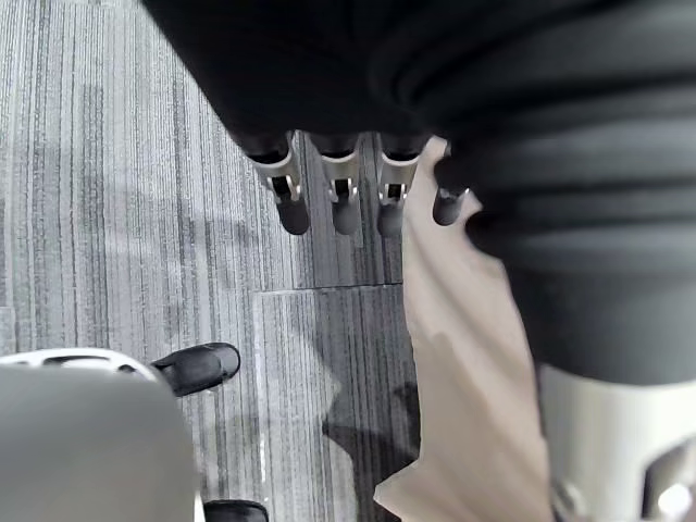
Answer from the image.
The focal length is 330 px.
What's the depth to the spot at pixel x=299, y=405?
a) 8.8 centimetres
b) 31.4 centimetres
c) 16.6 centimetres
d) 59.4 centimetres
d)

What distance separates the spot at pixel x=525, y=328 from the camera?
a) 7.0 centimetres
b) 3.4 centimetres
a)

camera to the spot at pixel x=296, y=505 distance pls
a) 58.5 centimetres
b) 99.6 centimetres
a)

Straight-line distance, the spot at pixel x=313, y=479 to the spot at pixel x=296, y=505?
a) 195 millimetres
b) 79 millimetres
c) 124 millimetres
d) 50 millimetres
d)

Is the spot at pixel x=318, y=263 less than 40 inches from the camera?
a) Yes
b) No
a)

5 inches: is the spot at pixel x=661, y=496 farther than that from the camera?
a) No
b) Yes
a)

